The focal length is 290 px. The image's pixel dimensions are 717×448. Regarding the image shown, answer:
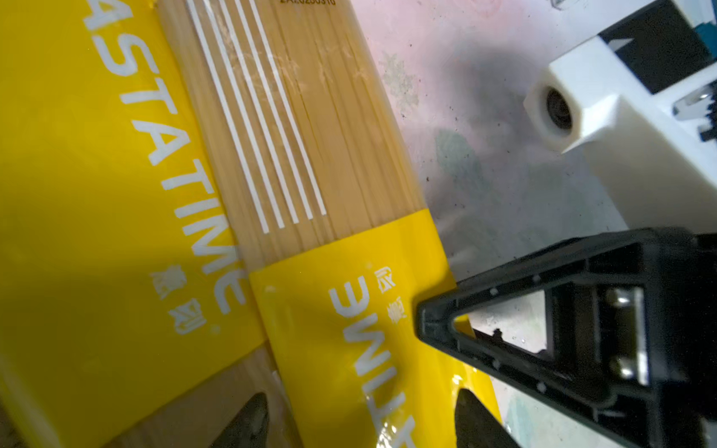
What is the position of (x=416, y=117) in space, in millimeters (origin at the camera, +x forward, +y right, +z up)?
(179, 36, 60)

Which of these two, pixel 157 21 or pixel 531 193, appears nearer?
pixel 157 21

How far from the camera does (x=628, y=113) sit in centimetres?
9.6

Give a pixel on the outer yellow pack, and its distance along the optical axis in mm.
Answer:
(307, 135), 117 mm

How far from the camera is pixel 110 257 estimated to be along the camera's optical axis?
91 millimetres

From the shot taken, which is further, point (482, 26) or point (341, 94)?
point (482, 26)

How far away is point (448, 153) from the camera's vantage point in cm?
18.5

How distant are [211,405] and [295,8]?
0.15m

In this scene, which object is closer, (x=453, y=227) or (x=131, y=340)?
(x=131, y=340)

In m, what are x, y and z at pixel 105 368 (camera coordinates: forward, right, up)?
(0.085, -0.076, -0.041)

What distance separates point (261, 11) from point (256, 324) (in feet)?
0.38

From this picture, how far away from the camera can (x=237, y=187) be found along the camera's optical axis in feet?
0.35

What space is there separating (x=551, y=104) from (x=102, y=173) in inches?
6.28

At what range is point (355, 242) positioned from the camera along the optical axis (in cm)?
11.4

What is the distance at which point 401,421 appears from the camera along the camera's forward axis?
0.349 feet

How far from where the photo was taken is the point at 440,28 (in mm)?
198

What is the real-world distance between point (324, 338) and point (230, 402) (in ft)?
0.12

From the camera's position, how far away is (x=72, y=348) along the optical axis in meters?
0.08
